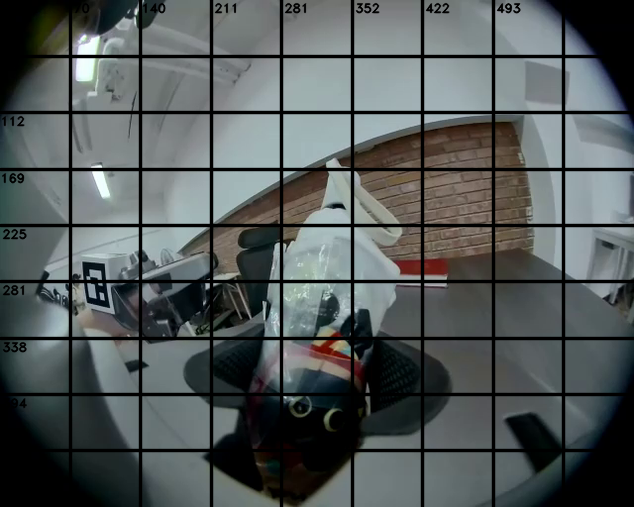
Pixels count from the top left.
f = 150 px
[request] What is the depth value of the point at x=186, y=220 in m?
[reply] 2.16 m
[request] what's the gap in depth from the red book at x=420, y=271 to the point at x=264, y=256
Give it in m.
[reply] 0.59 m
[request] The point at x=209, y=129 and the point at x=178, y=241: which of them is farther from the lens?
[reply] The point at x=178, y=241
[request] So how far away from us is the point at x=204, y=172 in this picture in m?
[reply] 1.52 m
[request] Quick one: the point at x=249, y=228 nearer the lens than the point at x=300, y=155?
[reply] No
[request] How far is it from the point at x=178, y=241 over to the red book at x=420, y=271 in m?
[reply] 4.22 m
